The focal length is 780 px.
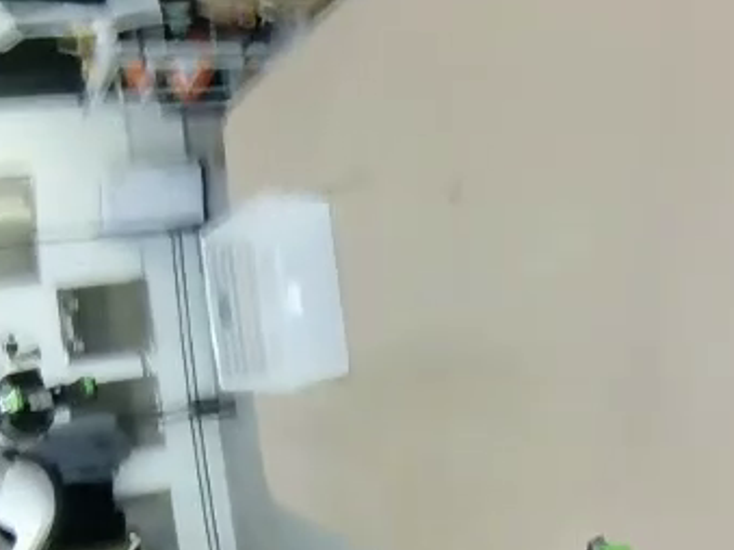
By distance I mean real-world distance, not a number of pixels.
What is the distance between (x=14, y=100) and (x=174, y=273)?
4.240ft

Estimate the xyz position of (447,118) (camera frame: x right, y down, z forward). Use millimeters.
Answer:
(66, -131, 642)

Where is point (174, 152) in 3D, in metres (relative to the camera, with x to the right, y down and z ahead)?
(-1.058, -0.681, 4.210)

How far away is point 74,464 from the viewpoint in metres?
3.653

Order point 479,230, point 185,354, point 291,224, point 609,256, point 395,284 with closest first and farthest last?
point 609,256, point 479,230, point 395,284, point 291,224, point 185,354

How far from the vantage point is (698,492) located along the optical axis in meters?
0.435

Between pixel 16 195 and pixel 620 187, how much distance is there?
12.725 ft

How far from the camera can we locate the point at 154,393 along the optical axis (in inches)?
158.63

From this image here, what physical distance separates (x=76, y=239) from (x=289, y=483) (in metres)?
3.233

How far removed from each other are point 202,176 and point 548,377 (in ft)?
12.627

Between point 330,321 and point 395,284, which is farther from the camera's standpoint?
point 330,321

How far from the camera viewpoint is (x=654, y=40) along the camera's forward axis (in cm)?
43.7

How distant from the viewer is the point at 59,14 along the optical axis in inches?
78.24

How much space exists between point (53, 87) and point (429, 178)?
3.802 metres

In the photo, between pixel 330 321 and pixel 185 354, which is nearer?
pixel 330 321

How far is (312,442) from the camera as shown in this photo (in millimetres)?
956

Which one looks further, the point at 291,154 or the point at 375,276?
the point at 291,154

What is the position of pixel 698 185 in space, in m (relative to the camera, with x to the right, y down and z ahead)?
(0.189, -0.054, 0.423)

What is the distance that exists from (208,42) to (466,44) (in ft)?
8.843

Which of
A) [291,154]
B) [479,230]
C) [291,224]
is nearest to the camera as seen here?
[479,230]

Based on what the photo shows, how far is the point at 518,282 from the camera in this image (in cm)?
57.7

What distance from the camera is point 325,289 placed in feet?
2.787

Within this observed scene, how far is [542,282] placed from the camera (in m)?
0.554
